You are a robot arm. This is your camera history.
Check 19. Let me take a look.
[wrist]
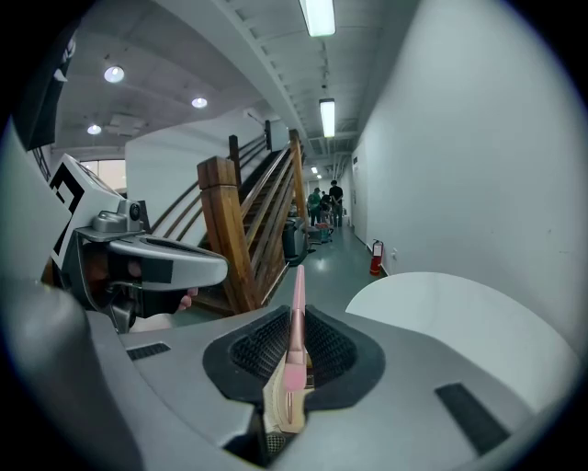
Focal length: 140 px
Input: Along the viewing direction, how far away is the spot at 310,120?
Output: It's 2.40 m away.
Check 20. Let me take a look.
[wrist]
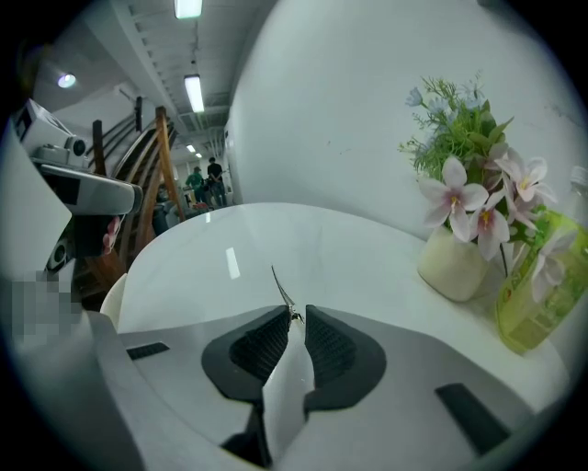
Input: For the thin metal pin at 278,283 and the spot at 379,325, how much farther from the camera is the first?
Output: It's 0.06 m farther away.
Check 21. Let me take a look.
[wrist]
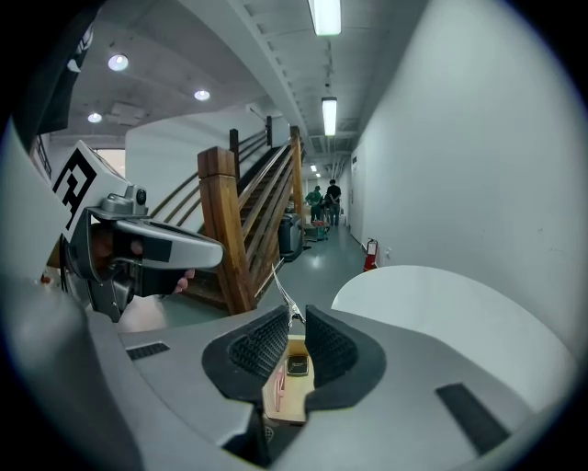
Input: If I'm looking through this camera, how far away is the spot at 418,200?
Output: Close to 0.83 m.
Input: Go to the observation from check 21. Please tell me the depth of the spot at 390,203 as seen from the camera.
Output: Looks like 1.35 m.
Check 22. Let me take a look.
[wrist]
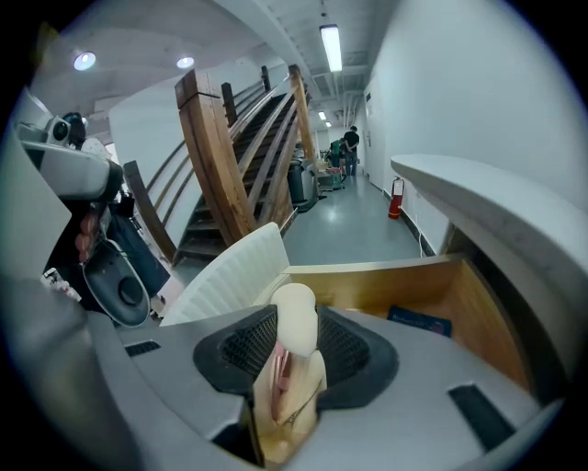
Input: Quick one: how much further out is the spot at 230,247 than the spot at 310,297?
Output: The spot at 230,247 is farther by 0.03 m.
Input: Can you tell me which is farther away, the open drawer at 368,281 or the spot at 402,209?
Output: The spot at 402,209.
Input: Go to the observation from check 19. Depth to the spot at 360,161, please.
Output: It's 2.57 m away.
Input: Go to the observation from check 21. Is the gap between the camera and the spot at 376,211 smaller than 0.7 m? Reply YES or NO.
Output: NO
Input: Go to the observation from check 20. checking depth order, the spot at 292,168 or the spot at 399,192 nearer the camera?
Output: The spot at 399,192, I think.
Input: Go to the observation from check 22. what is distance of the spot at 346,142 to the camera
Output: 3.81 m, roughly.
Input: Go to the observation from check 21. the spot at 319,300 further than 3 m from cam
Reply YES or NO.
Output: NO
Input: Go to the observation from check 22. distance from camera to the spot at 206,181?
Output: It's roughly 0.59 m from the lens.
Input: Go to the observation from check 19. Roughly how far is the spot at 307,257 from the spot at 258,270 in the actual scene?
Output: I'd say 1.41 m.
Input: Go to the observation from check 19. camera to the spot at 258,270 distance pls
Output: 1.40 m, roughly.
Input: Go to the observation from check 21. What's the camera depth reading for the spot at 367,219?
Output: 2.27 m or so.
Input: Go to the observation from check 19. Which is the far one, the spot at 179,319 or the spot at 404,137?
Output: It's the spot at 179,319.
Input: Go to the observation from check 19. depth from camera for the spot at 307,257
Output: 2.68 m.
